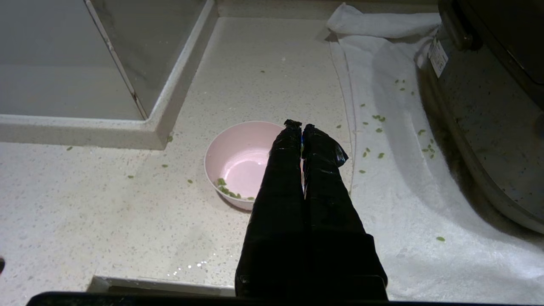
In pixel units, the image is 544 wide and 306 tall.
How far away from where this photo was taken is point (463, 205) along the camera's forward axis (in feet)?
1.079

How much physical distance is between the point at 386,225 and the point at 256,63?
0.375 metres

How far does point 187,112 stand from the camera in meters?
0.457

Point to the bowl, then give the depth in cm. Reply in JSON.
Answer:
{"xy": [238, 157], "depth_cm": 38.6}

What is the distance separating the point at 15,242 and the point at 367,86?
0.542 m

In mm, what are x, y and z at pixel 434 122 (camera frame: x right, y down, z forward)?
(236, -52, 404)

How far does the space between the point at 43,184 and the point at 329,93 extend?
455mm

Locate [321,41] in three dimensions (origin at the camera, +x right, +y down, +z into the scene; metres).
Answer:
(0.092, -0.233, 0.548)

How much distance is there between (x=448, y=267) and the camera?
289mm

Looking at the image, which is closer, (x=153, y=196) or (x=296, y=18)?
(x=153, y=196)

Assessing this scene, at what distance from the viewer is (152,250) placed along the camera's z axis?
31.9 cm

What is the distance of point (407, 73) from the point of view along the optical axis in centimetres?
46.8

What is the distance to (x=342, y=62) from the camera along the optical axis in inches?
19.85

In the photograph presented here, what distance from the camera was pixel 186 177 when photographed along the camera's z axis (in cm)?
37.9

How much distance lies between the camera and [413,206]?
331 mm

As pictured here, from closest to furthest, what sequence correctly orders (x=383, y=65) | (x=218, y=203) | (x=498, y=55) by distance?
1. (x=498, y=55)
2. (x=218, y=203)
3. (x=383, y=65)

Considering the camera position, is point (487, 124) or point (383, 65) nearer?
point (487, 124)
